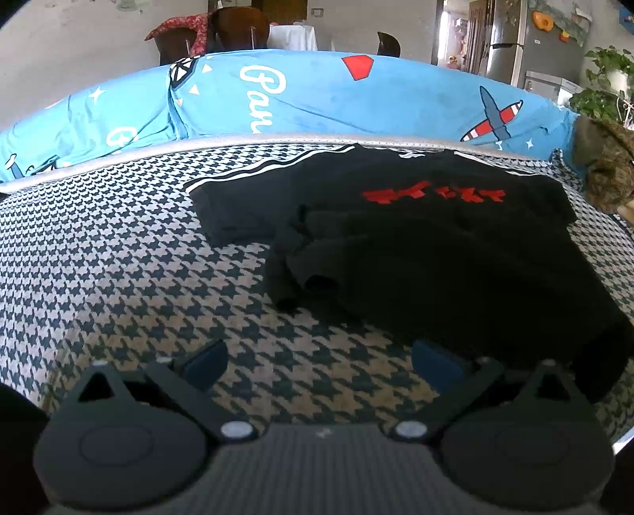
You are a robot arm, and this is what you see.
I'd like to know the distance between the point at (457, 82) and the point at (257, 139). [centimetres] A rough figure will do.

About 41 cm

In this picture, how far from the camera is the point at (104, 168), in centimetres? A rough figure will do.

About 41 cm

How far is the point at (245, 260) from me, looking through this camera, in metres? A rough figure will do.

About 0.26 m

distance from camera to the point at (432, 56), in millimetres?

About 3043 mm

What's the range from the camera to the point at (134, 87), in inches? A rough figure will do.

About 16 in

